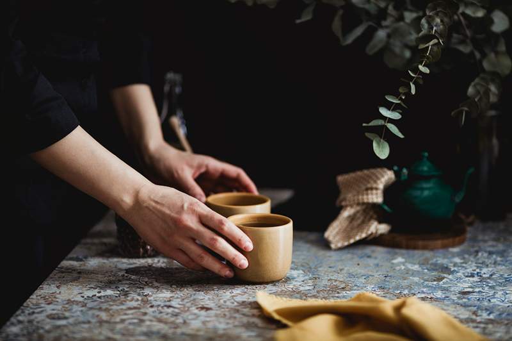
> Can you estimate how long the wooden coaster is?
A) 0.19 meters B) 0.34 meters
A) 0.19 meters
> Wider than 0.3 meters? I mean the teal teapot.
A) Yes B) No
B) No
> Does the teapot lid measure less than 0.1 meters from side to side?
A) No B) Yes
B) Yes
